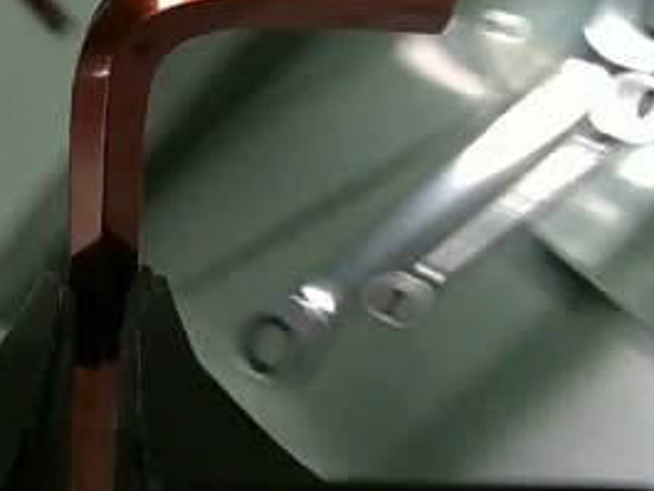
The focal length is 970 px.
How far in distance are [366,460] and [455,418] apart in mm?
40

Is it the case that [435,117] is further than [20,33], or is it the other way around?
[435,117]

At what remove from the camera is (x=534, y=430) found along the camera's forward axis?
0.40 meters

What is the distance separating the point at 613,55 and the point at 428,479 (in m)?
0.18

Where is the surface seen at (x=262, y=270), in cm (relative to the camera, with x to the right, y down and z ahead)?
(-2.8, 1.0, 41.6)

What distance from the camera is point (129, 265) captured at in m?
0.13

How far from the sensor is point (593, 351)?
1.291 feet

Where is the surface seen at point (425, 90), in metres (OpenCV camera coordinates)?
(0.038, -0.063, 0.400)

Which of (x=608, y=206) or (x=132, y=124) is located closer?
(x=132, y=124)

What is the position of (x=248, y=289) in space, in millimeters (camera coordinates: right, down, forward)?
(-35, 19, 417)

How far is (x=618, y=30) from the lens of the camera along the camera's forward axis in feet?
1.25

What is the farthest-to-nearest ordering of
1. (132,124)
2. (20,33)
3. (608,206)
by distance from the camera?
(608,206), (20,33), (132,124)

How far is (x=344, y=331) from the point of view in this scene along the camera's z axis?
1.353 feet

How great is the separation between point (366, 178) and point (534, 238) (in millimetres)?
69

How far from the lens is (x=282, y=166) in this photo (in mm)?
413

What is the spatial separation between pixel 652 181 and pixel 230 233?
0.543 ft

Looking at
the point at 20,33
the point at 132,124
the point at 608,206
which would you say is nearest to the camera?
the point at 132,124

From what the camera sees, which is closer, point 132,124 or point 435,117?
point 132,124

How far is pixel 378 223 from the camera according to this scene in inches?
15.95

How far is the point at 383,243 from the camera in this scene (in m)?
0.41

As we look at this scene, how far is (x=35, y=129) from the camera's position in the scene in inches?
11.93

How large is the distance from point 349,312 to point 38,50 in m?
0.17
